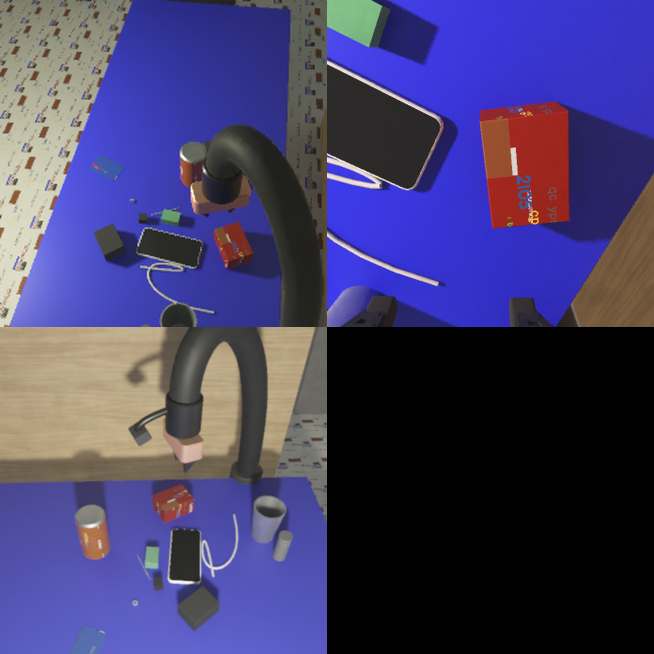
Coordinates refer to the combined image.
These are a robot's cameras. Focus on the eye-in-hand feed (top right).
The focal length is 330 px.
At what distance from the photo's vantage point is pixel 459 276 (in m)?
0.330

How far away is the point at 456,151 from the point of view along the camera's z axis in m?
0.289

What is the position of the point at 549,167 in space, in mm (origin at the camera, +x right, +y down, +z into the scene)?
(43, 4, 245)

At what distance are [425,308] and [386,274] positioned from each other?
5.9 cm

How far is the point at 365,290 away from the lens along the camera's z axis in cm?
32.6

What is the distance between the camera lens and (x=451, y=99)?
0.902 ft

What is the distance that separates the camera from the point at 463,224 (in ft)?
1.022

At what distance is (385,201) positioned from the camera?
0.991 feet

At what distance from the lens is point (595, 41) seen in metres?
0.264

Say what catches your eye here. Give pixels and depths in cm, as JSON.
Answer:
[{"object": "box", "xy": [526, 164], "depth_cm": 24.4}, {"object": "block", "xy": [348, 11], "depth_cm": 23.4}, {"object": "phone", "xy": [339, 112], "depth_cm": 26.8}]

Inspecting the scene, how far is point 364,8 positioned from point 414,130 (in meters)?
0.091

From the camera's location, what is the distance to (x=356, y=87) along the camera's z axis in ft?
0.860

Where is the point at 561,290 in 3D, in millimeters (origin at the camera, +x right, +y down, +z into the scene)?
(74, 133, 338)
